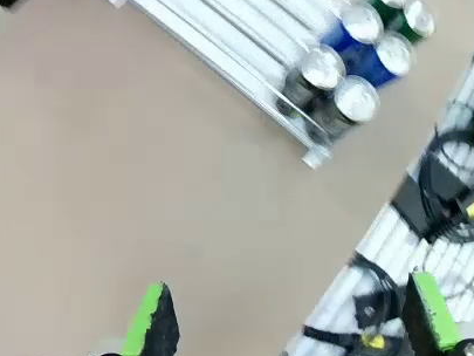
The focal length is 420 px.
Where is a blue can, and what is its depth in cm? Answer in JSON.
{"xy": [390, 61], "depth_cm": 45.6}
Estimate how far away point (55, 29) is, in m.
0.519
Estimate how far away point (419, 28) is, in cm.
47.6
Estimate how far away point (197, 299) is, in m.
0.502
